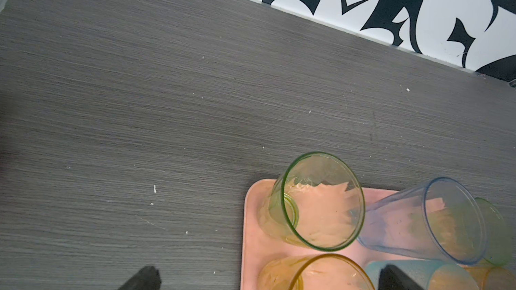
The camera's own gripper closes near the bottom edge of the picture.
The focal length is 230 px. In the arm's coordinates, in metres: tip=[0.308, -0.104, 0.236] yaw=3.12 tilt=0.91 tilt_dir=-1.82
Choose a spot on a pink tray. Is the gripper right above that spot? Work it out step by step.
Pink tray: pixel (262, 248)
Spot straight below the gripper: (214, 266)
Error right in the picture ≈ 0.062 m
Error up in the picture ≈ 0.019 m
Picture right, in the arm's axes = (cos(yaw), sin(yaw)) = (cos(3.12), sin(3.12)) = (-1.000, 0.022)
Picture up, in the arm's axes = (-sin(yaw), cos(yaw)) = (-0.022, -1.000)
Move = error right × picture right + error up × picture up = 0.062 × (-1.000, 0.022) + 0.019 × (-0.022, -1.000) = (-0.062, -0.018) m
Goal = tip + move = (0.308, -0.104) + (-0.062, -0.018) = (0.246, -0.122) m
Length of the move = √((-0.062)² + (-0.018)²) = 0.065 m
Lined up (within 0.02 m)? 0.065 ≥ 0.02, so no
